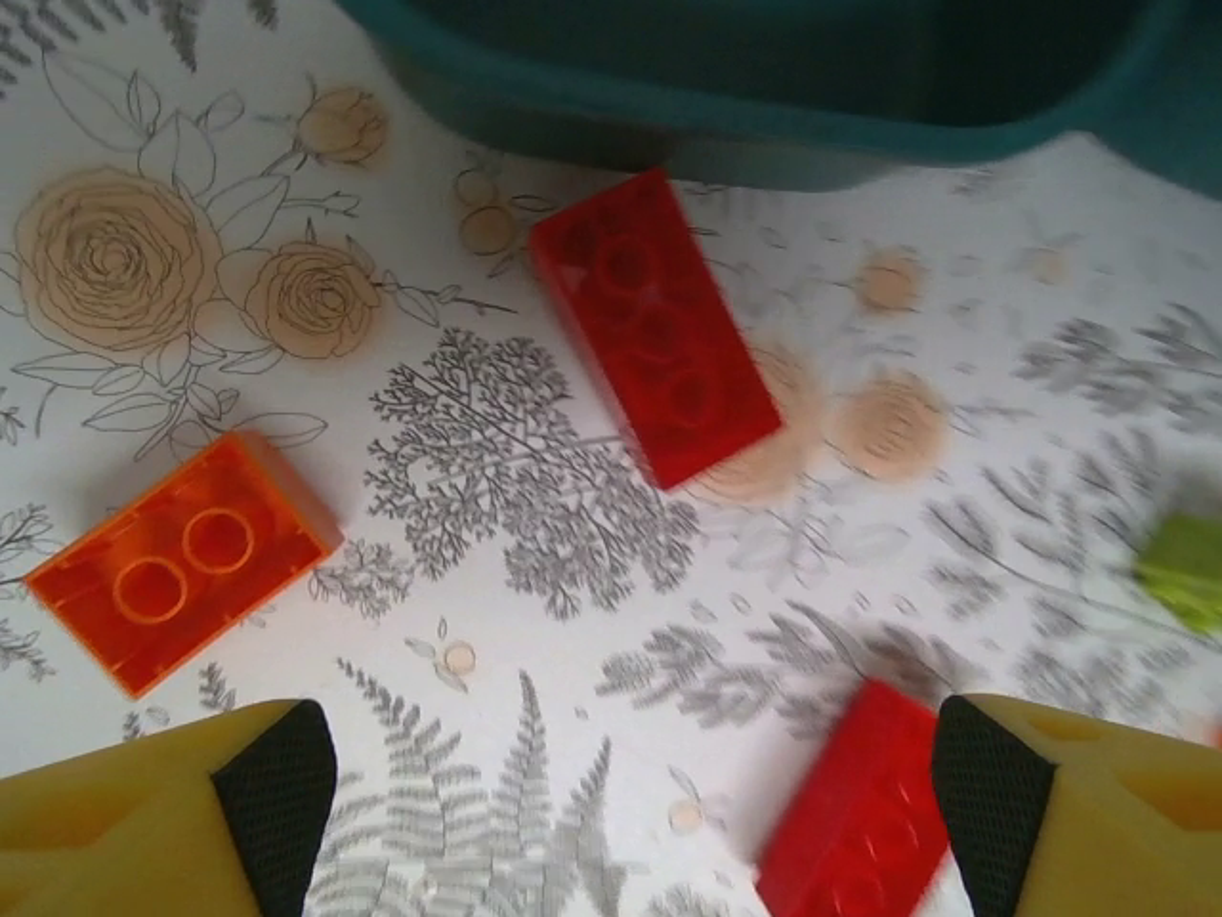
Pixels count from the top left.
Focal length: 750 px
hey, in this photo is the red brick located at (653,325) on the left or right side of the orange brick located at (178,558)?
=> right
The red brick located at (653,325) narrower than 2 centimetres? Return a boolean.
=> false
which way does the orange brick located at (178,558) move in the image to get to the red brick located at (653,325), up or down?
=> up
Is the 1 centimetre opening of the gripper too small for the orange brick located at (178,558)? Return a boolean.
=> true
